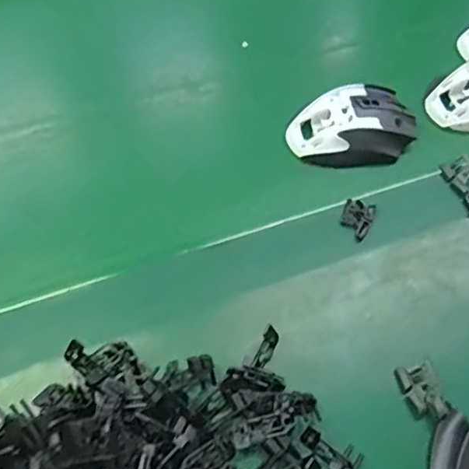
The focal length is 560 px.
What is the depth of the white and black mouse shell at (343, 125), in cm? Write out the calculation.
Edge pixels: (285, 132), (416, 122)
Physical size: about 11.8 cm
Size in the image = sqrt((416 - 285)^2 + (132 - 122)^2) = 131 px
Depth = focal length * physical size / size in the image = 560 * 11.8 / 131 = 50.4 cm
